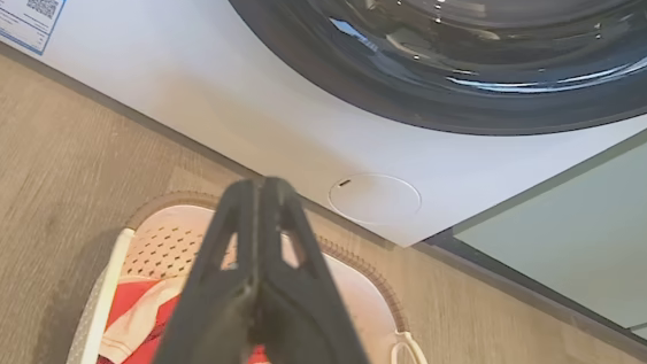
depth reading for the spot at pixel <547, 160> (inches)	24.3
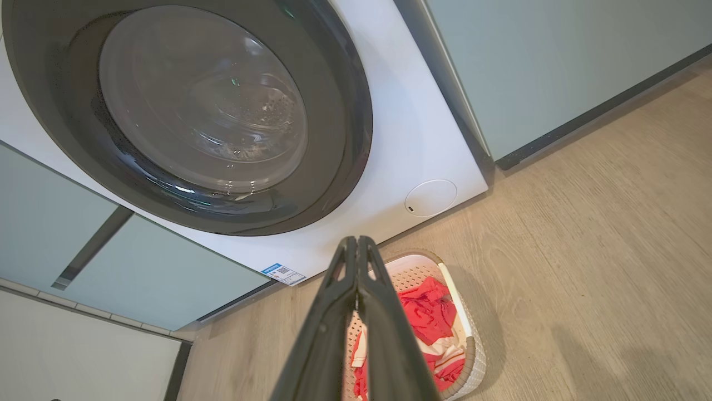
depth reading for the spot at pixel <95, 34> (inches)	13.2
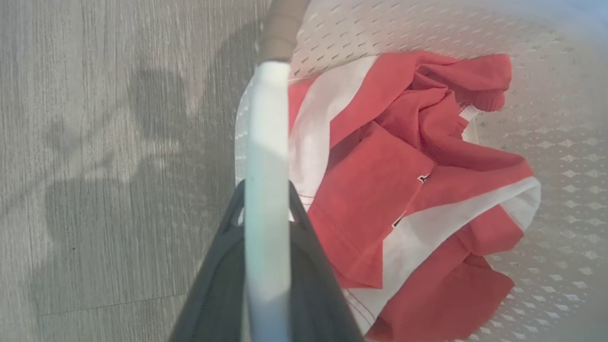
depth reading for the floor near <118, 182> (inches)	8.0
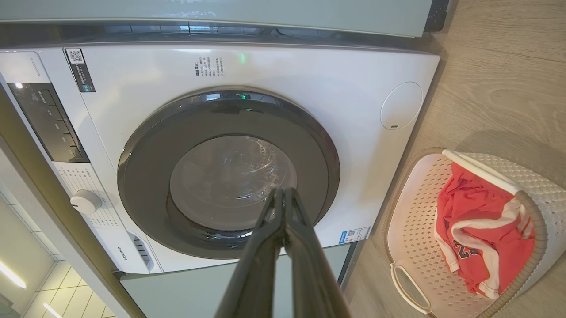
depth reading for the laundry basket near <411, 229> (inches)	19.5
